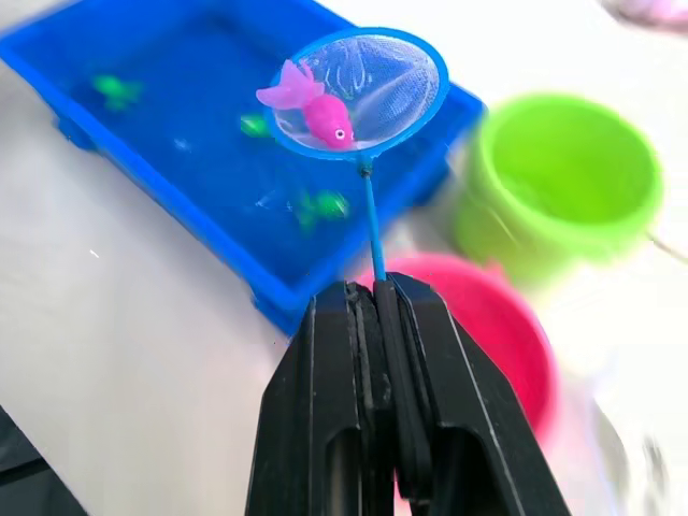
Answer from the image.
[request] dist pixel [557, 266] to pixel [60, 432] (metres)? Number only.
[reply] 0.318
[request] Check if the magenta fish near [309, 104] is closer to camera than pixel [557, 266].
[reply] yes
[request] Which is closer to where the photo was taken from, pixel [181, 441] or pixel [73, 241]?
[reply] pixel [181, 441]
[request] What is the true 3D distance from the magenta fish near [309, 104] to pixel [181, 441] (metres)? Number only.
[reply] 0.205
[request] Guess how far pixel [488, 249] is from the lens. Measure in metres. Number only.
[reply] 0.277
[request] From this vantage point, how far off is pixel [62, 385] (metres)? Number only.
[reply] 0.259
